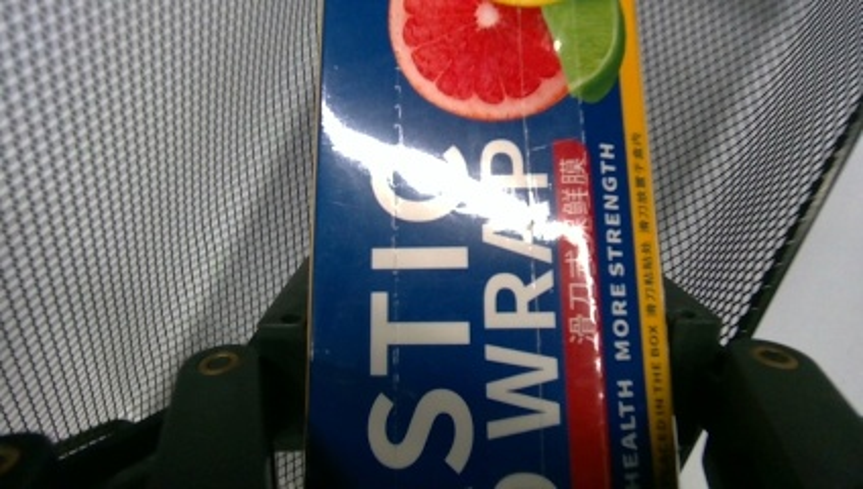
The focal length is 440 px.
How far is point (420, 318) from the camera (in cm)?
7.1
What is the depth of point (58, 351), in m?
0.202
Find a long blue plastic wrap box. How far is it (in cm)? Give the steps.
Location: (479, 306)
Opposite edges: (314, 244), (656, 244)
Apparent span = 656 - 314 = 342 px
True span ≈ 5.7 cm
Depth = focal length · true span / apparent span = 440 · 5.7 / 342 = 7.3 cm
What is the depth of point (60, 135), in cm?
20.7
